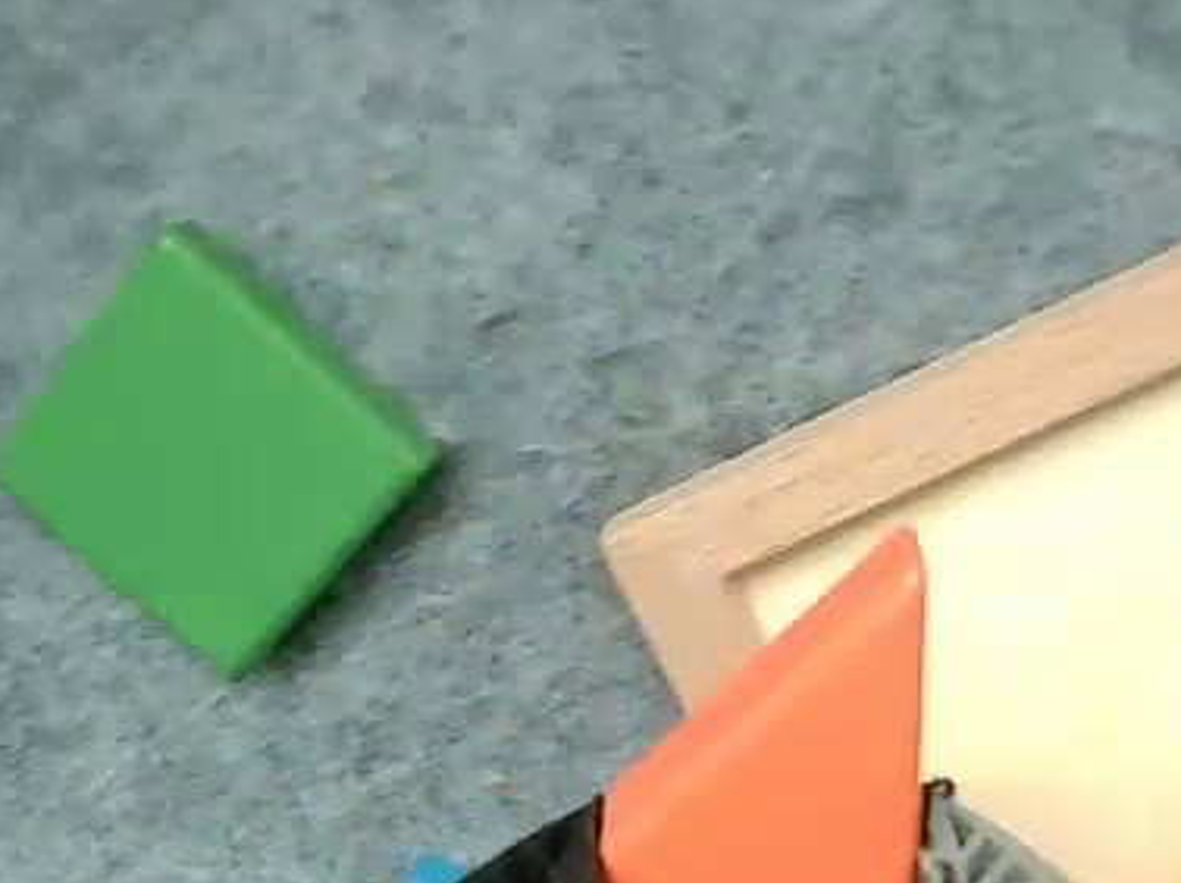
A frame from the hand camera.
* **width of the green square near <211, 449>:** 36mm.
* **the green square near <211, 449> camera range:** 149mm.
